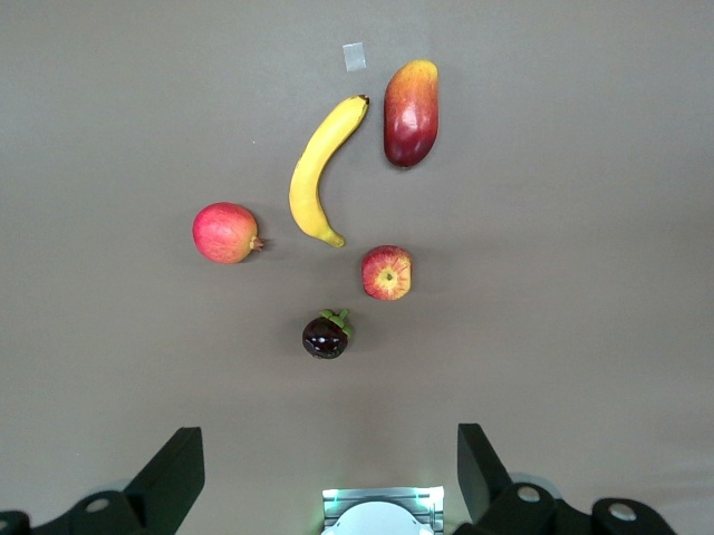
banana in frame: YES.
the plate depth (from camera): Not in view.
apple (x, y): <387, 273>
